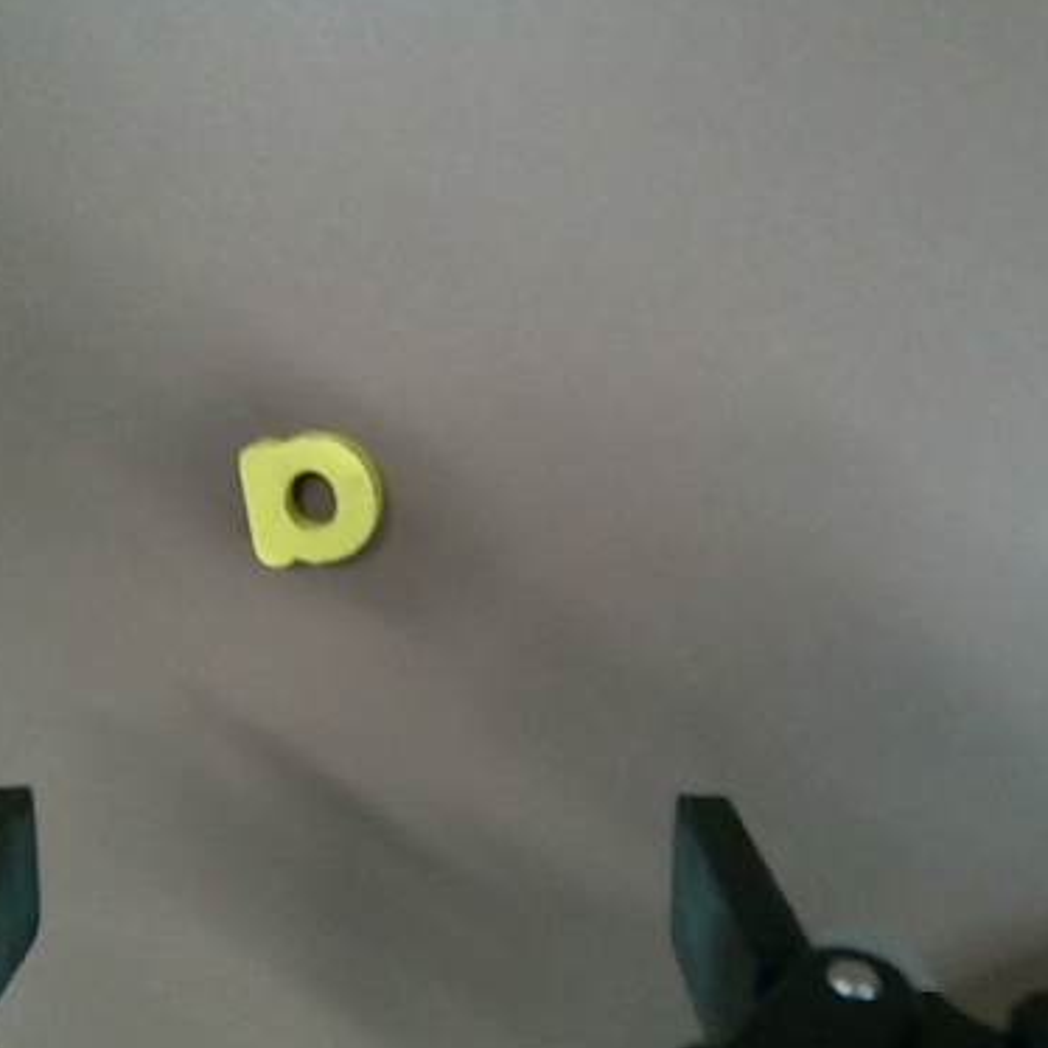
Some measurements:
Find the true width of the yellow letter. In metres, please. 0.026 meters.
